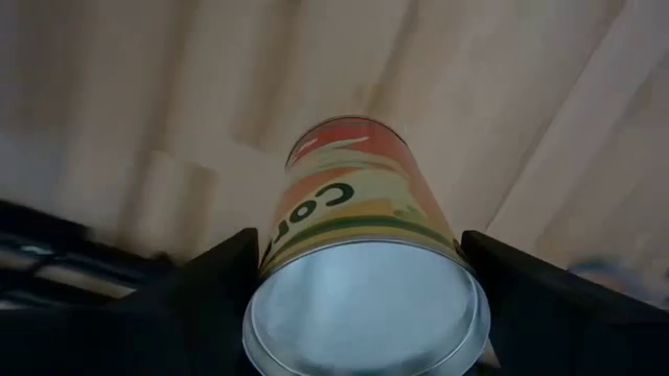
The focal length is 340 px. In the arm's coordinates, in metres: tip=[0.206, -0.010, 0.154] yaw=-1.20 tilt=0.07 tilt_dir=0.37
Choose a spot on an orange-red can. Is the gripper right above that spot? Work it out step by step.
Orange-red can: at (355, 198)
Where the gripper would land: (367, 250)
Gap right in the picture ≈ -0.004 m
Gap up in the picture ≈ 0.021 m
Picture right, in the arm's axes = (cos(yaw), sin(yaw)) = (cos(-1.20), sin(-1.20)) = (0.362, -0.932)
Picture up, in the arm's axes = (-sin(yaw), cos(yaw)) = (0.932, 0.362)
Move = gap right × picture right + gap up × picture up = -0.004 × (0.362, -0.932) + 0.021 × (0.932, 0.362) = (0.018, 0.011) m
Goal = tip + move = (0.206, -0.010) + (0.018, 0.011) = (0.224, 0.001) m
Length of the move = √(0.018² + 0.011²) = 0.021 m
Lined up (within 0.02 m)? 0.021 ≥ 0.02, so no
